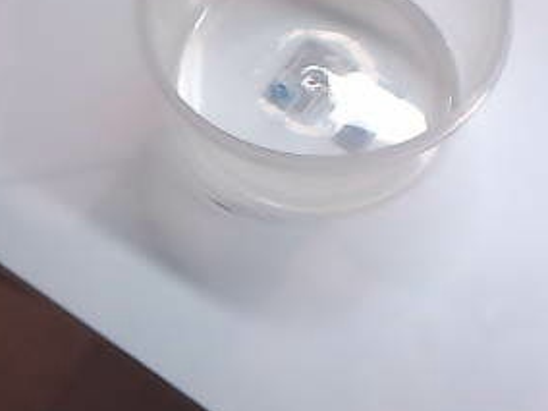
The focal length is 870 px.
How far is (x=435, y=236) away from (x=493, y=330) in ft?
0.16

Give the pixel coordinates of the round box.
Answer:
(475, 78)

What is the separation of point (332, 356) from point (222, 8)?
0.19 meters

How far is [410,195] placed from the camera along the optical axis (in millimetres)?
411

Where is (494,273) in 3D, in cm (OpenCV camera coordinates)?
(9.8, 3.0, 39.7)

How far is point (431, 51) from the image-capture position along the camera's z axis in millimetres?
439

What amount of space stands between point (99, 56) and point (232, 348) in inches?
6.47

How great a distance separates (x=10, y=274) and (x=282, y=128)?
14.6 cm

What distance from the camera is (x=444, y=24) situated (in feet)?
1.45

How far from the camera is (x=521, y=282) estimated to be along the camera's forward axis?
0.40 meters

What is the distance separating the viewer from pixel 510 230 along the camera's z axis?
0.40 m

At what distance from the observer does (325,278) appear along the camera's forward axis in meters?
0.40

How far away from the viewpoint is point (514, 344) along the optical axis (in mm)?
386

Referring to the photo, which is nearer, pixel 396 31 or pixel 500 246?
pixel 500 246

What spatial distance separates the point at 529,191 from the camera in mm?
411

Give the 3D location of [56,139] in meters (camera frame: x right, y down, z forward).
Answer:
(-0.106, -0.032, 0.424)

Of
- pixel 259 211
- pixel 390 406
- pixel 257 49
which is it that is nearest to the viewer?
pixel 390 406

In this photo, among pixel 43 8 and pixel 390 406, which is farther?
pixel 43 8
